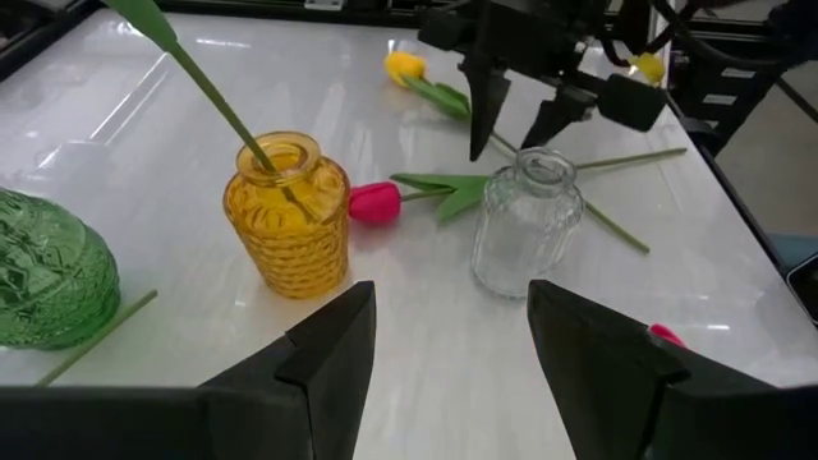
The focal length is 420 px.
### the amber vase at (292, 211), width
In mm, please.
roughly 68 millimetres

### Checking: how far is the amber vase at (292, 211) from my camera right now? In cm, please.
roughly 22.7 centimetres

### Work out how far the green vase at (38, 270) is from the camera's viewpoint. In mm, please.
roughly 214 millimetres

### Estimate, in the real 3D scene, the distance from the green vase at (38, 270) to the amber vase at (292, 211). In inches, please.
roughly 5.2 inches

